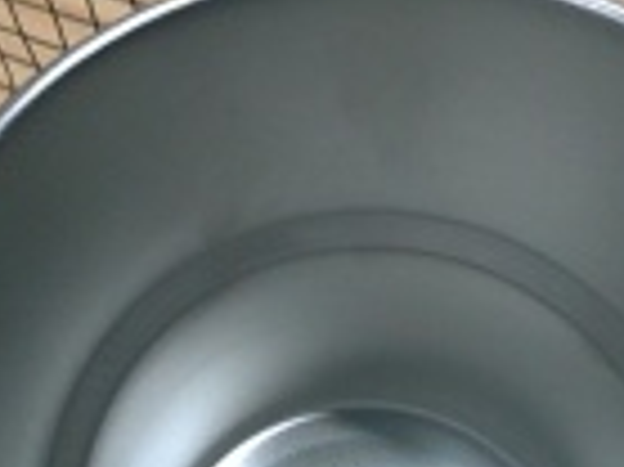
(1) Does the surface at (6,406) lie farther from the camera than the surface at (267,365)? Return a boolean.
Solution: false
(2) distance from camera to the surface at (590,343)?
Solution: 10.4 cm
(3) distance camera the shiny steel cup located at (383,379)
Solution: 11.9 cm
